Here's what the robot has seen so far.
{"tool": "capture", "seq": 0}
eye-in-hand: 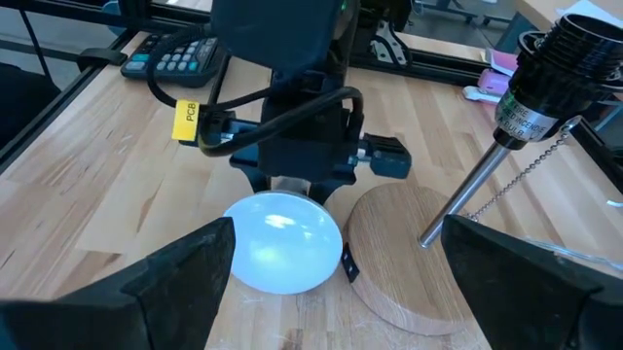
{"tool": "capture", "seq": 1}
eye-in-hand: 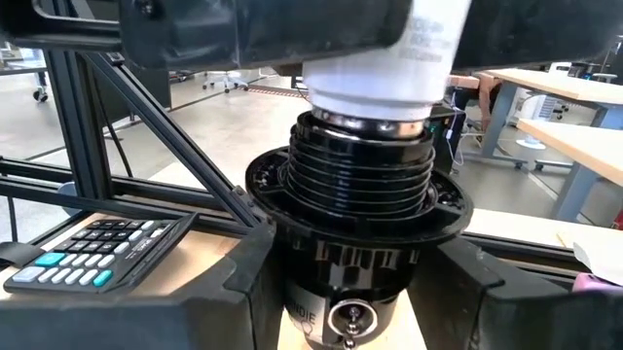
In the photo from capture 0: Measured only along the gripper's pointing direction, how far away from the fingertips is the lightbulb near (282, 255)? 3.4 in
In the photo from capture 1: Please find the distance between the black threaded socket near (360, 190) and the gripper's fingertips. 1.5 in
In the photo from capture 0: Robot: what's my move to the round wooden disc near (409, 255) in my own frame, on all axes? right by 2.8 in, then down by 3.8 in, then forward by 4.8 in
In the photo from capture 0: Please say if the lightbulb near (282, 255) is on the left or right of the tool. left
